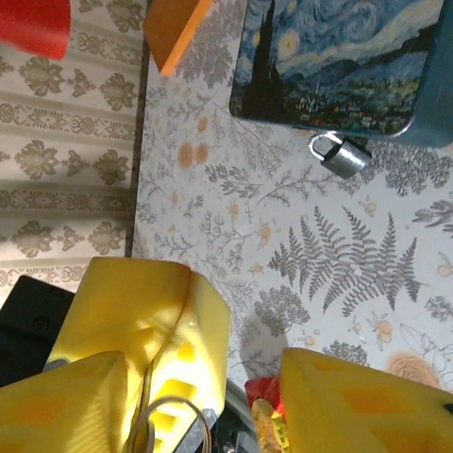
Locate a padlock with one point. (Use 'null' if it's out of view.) [341, 155]
